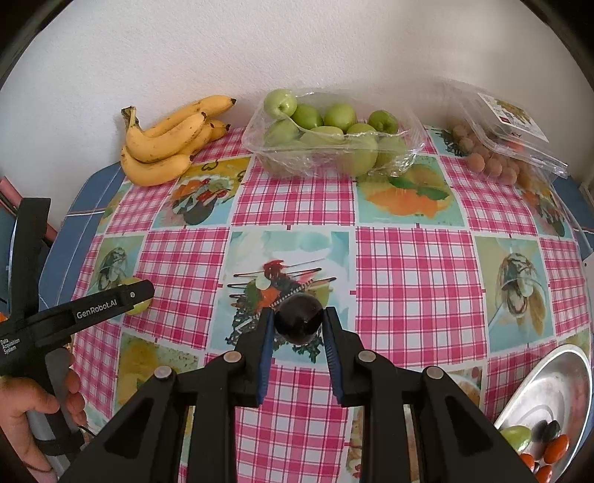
The estimated depth of point (189, 146) from the camera is 27.3 cm.
Point (237, 320) appears at a camera distance of 18.2 cm.
Seen from the camera, point (168, 260) lies at a depth of 22.2 cm.
Between point (247, 313) and point (156, 276), the object deeper in the scene is point (156, 276).
The Euclidean distance from point (237, 320) to point (189, 146) measures 25.1 cm.
The camera is separated from point (244, 282) by 19.7 cm.
The distance from the camera to point (393, 215) is 20.0 cm.
